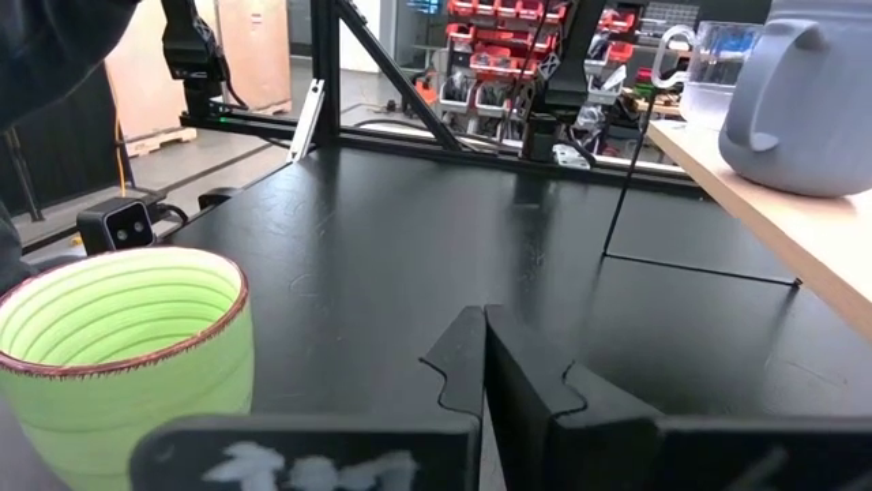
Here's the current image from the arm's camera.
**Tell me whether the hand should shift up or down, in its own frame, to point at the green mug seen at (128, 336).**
It's down.

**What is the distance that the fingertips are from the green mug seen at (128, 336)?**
190 mm in a straight line.

